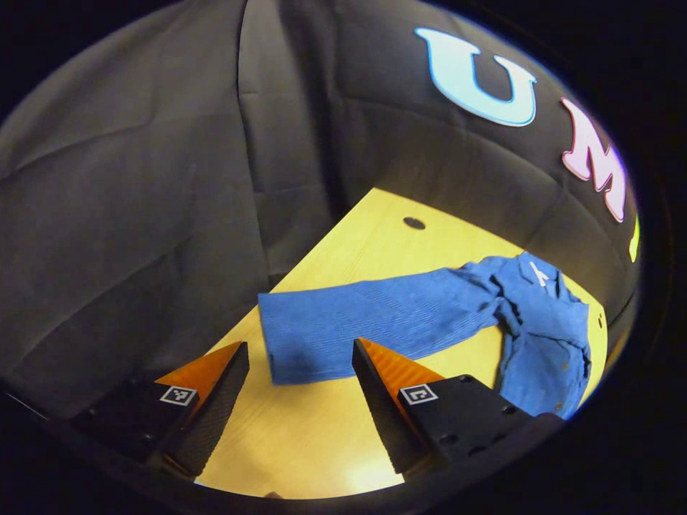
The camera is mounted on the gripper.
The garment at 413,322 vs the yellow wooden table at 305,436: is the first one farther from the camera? Yep
